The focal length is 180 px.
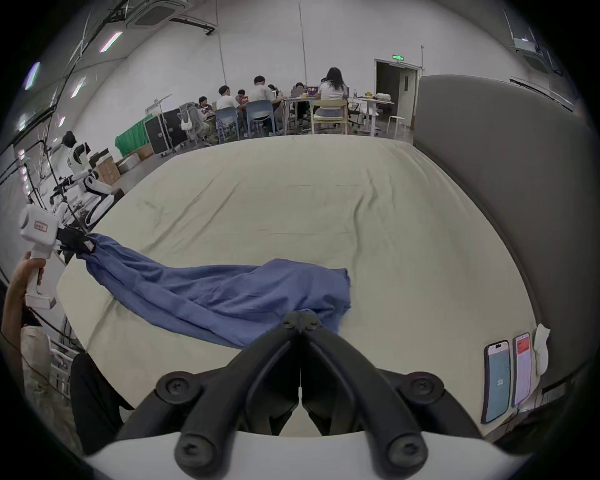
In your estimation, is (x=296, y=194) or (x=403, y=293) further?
(x=296, y=194)

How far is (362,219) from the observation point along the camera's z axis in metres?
0.42

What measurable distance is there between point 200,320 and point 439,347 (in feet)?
1.30

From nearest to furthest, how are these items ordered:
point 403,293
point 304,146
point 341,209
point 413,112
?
point 403,293
point 341,209
point 304,146
point 413,112

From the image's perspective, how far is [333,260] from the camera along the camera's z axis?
0.34 metres

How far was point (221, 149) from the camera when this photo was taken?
1049 millimetres

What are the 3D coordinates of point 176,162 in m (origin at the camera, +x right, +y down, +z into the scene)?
(-0.946, -0.599, 1.069)

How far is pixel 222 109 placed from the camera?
2500mm

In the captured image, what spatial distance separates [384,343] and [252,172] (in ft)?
2.28

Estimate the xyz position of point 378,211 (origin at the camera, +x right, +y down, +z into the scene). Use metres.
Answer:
(0.209, -0.076, 0.438)

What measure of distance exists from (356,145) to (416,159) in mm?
336

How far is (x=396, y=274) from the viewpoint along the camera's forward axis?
30.5 cm

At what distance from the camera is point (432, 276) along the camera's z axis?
288mm

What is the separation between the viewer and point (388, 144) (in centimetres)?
89.5

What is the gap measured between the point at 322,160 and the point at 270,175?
23.7cm

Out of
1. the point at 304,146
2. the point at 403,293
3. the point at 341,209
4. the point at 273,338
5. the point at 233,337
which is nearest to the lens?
the point at 273,338

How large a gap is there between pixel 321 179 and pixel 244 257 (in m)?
0.38

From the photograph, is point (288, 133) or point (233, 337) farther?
point (288, 133)

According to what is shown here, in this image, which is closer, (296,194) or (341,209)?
(341,209)

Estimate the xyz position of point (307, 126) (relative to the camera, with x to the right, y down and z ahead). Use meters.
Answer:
(0.181, -2.667, 3.621)

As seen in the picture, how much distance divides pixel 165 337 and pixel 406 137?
192.27 inches

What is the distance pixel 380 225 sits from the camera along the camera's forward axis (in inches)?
15.85

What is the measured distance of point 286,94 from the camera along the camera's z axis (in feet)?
13.82
